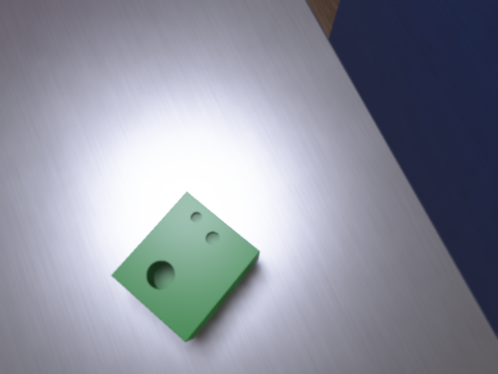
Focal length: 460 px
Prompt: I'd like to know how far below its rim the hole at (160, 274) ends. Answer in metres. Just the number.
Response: 0.02

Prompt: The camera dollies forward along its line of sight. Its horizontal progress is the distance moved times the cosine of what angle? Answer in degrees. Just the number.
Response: 75

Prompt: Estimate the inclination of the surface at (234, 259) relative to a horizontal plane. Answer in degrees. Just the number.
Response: 0

